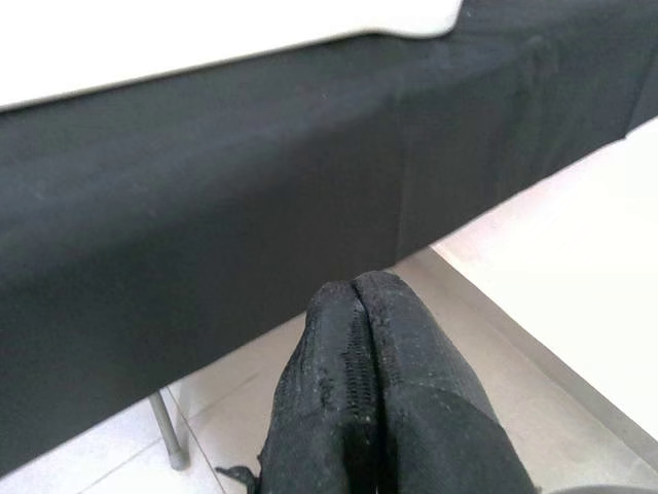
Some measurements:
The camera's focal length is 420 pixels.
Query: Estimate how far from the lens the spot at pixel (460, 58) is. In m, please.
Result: 0.281
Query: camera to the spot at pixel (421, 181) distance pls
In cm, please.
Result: 30.8
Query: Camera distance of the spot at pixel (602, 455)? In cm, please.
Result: 78.9
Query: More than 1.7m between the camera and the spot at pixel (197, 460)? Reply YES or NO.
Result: NO
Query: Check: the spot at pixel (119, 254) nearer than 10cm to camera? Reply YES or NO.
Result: NO
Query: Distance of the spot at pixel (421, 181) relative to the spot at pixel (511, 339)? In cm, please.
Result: 72.5
